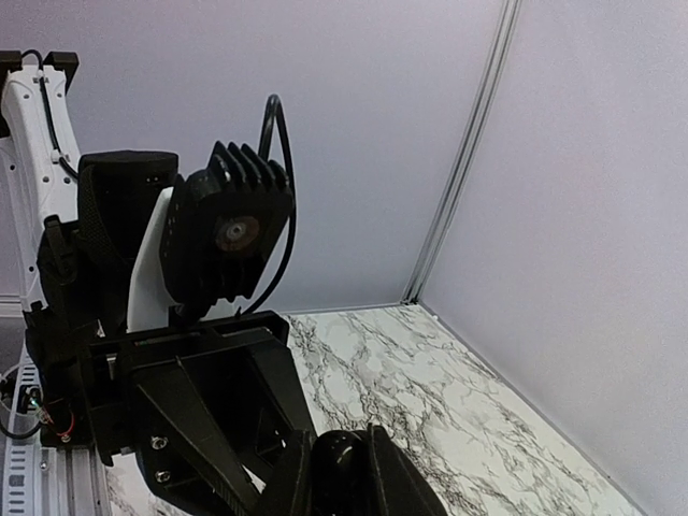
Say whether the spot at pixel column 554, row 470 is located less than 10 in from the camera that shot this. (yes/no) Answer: no
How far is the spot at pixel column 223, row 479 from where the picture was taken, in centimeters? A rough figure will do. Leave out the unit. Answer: 9
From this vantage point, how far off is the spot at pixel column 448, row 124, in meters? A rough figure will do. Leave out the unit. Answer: 0.78
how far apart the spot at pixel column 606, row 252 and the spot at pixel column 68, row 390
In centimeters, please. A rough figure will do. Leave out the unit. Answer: 85
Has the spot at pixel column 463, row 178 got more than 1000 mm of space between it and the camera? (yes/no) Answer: no
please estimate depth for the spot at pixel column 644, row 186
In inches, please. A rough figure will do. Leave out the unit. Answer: 19
